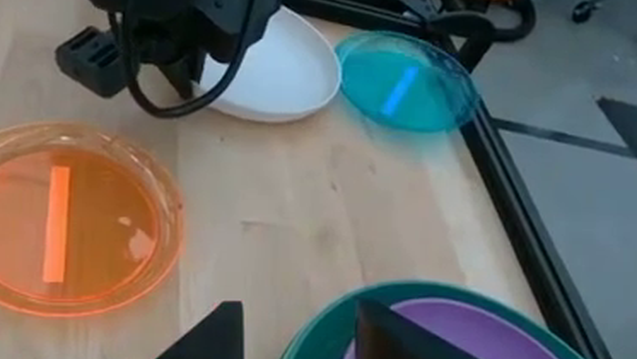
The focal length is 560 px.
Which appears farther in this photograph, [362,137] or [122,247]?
[362,137]

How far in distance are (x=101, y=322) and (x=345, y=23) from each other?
0.466 meters

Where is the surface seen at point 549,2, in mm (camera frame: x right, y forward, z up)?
(1367, 3648, 1055)

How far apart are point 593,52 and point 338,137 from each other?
328.7 cm

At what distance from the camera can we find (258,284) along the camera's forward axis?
0.376m

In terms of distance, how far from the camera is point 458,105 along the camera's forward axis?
623 mm

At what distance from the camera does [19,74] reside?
1.364ft

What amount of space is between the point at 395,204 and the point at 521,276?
12.4cm

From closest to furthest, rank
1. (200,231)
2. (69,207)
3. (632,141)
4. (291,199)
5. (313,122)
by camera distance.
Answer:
(69,207) → (200,231) → (291,199) → (313,122) → (632,141)

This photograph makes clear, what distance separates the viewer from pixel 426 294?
371mm

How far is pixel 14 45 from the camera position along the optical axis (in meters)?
0.433

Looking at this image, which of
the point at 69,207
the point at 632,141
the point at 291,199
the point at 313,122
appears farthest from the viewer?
the point at 632,141

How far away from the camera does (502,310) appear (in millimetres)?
381

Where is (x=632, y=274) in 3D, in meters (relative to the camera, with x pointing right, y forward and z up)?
(1.126, 2.141, -0.351)

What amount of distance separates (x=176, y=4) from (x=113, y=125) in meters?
0.140

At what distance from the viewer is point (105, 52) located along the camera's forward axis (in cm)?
36.4

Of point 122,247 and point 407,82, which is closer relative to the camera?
point 122,247

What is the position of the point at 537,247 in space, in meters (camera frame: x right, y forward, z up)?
(0.187, 0.506, -0.060)

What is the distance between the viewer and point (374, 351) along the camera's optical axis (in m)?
0.092

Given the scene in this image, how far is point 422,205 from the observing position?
1.656ft

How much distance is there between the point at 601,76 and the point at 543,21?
467 millimetres

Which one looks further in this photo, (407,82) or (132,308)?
(407,82)

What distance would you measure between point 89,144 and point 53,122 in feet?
0.099
